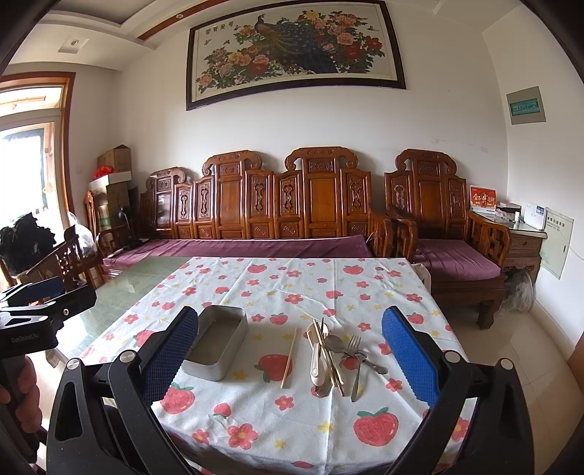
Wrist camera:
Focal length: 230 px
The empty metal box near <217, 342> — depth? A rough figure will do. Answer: approximately 51 cm
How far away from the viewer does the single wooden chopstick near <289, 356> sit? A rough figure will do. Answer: approximately 46 cm
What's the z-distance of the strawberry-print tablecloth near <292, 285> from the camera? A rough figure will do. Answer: approximately 78 cm
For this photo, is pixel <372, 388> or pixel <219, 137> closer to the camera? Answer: pixel <372, 388>
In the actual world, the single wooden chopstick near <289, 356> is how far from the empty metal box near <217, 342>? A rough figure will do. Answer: approximately 19 cm
